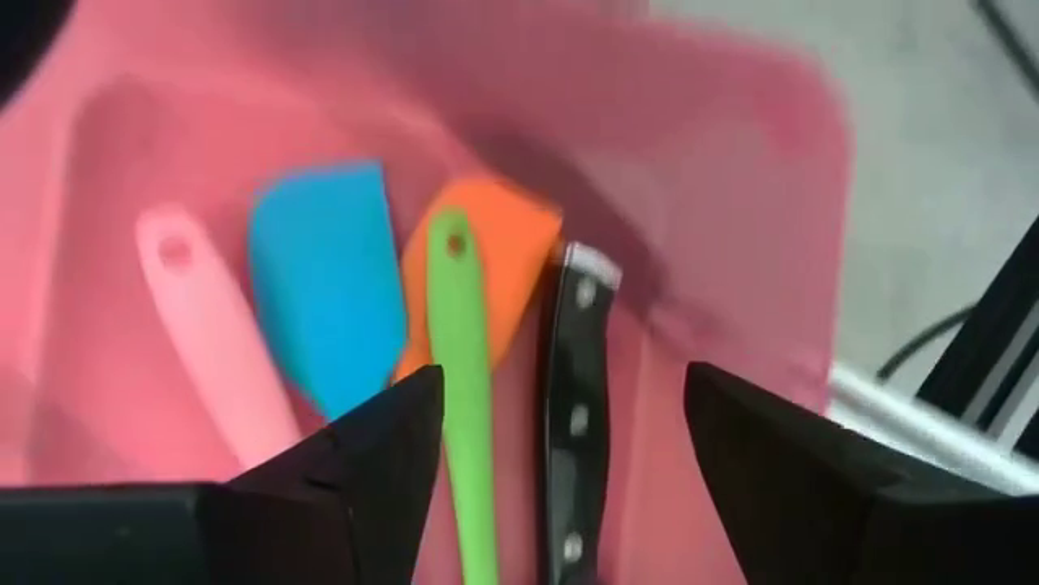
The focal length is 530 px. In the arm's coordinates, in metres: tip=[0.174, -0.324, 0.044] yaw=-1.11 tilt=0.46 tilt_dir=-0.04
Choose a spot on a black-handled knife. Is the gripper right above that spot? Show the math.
Black-handled knife: pixel (569, 439)
Spot straight below the gripper: (511, 367)
Error right in the image ≈ 0.017 m
Error up in the image ≈ -0.023 m
Image right, in the arm's axes = (cos(yaw), sin(yaw)) = (cos(-1.11), sin(-1.11)) = (0.445, -0.896)
Image up, in the arm's axes = (-sin(yaw), cos(yaw)) = (0.896, 0.445)
Move = error right × image right + error up × image up = 0.017 × (0.445, -0.896) + (-0.023) × (0.896, 0.445) = (-0.013, -0.025) m
Target = tip + move = (0.174, -0.324) + (-0.013, -0.025) = (0.161, -0.349) m
Length of the move = √((-0.013)² + (-0.025)²) = 0.028 m
Lined up (within 0.02 m)? 0.028 ≥ 0.02, so no
